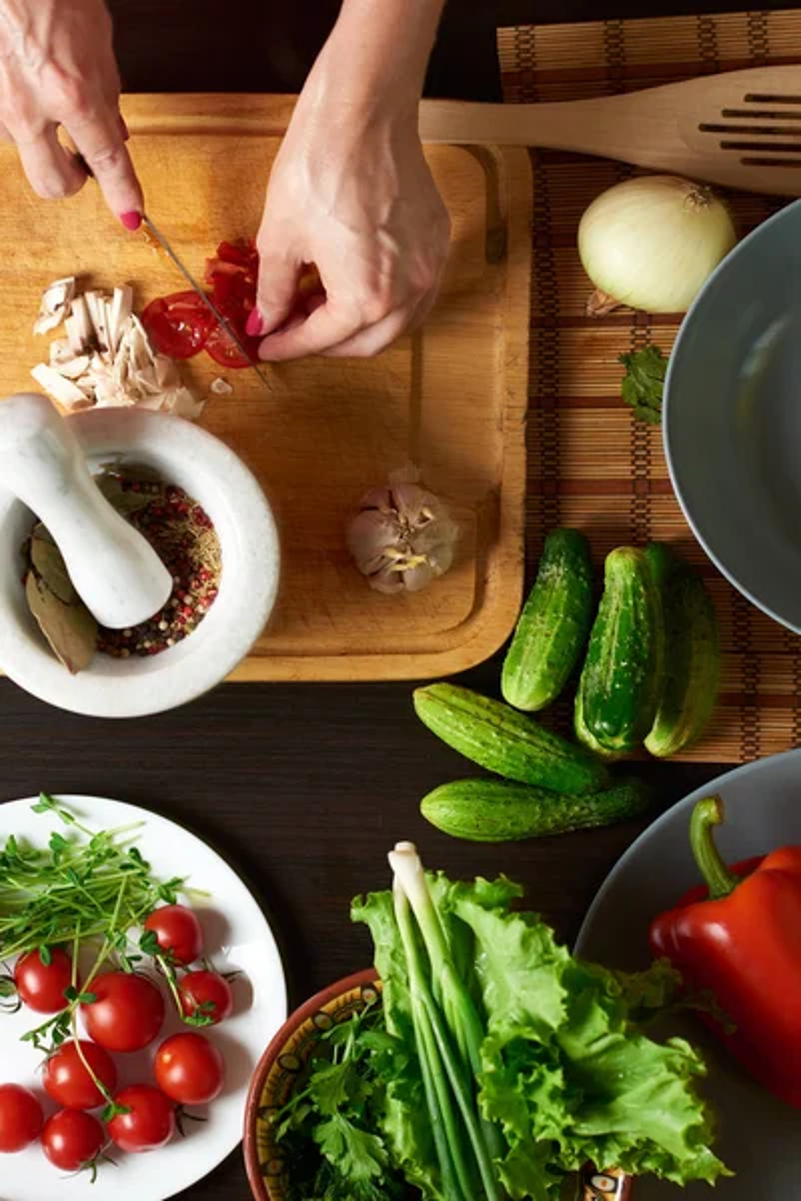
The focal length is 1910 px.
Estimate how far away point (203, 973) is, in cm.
93.2
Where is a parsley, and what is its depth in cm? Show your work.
Pixel: (645, 383)
Edge pixels: (645, 347), (649, 423)
Span in pixels = √((649 − 645)² + (423 − 347)²) = 76 px
Actual span ≈ 3.7 cm
Depth = focal length × actual span / span in pixels = 1910 × 3.7 / 76 = 93.0 cm
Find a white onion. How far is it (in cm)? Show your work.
Pixel: (653, 243)
Edge pixels: (589, 275), (725, 207)
Span in pixels = √((725 − 589)² + (275 − 207)²) = 152 px
Actual span ≈ 7.2 cm
Depth = focal length × actual span / span in pixels = 1910 × 7.2 / 152 = 90.5 cm
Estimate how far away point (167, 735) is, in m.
0.951
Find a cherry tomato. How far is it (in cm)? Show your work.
Pixel: (123, 1011)
Edge pixels: (81, 1005), (163, 1019)
Span in pixels = √((163 − 81)² + (1019 − 1005)²) = 83 px
Actual span ≈ 4.0 cm
Depth = focal length × actual span / span in pixels = 1910 × 4.0 / 83 = 92.0 cm
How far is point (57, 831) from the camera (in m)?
0.947
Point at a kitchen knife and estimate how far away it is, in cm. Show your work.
Pixel: (207, 301)
Edge pixels: (143, 217), (271, 391)
Span in pixels = √((271 − 143)² + (391 − 217)²) = 216 px
Actual span ≈ 10.1 cm
Depth = focal length × actual span / span in pixels = 1910 × 10.1 / 216 = 89.3 cm
